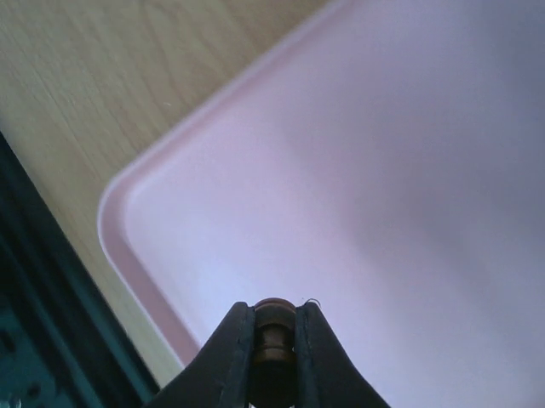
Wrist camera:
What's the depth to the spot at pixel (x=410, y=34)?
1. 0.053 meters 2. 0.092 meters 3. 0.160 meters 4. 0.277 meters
3

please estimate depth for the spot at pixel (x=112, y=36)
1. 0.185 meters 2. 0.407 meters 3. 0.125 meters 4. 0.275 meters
1

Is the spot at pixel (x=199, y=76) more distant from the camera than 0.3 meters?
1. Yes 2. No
2

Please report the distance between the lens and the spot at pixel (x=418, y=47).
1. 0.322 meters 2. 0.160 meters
2

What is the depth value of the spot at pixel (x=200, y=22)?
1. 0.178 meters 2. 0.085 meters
1

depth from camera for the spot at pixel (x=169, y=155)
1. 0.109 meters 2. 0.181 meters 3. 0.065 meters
2

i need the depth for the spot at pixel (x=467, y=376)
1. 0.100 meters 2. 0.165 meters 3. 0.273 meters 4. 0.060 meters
2

